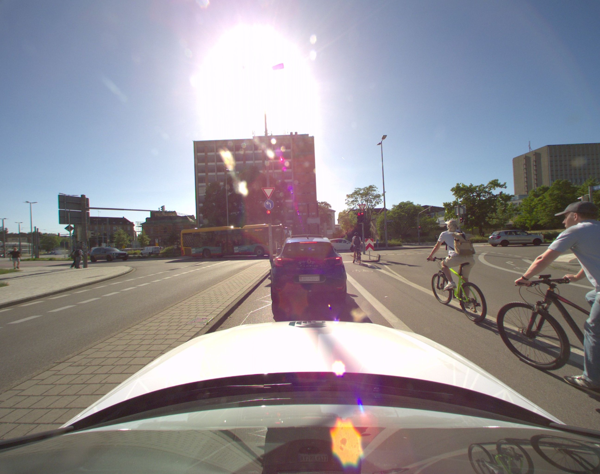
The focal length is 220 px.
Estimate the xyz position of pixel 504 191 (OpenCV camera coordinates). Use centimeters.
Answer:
(3840, -834, 4292)

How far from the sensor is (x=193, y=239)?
23.8m

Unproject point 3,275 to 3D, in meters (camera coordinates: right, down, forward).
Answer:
(-20.71, 2.74, 15.48)

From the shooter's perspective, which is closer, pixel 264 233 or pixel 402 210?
pixel 264 233

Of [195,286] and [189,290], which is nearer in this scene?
[189,290]

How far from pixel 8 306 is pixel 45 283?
5.68 meters

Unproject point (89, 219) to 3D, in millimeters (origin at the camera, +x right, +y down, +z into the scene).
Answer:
(-19014, -1445, 19837)

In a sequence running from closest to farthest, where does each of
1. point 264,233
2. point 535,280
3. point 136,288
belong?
point 535,280 < point 136,288 < point 264,233

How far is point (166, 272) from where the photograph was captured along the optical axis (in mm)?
12308

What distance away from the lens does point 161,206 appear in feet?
88.3

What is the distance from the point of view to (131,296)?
6723mm

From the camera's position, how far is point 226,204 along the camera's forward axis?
50.2m

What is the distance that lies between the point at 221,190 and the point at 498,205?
55533 mm

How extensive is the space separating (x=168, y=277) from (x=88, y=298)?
11.0 ft

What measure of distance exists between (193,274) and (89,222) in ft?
55.0

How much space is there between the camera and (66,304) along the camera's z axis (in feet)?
20.1

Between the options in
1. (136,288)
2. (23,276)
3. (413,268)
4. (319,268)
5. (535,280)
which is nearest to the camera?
(535,280)

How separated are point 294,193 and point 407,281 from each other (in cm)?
7462

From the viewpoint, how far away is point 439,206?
70968 mm

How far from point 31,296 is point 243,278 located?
6.56 meters

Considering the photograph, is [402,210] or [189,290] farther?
[402,210]

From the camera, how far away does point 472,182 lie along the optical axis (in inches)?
1737

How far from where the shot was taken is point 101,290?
7947 mm
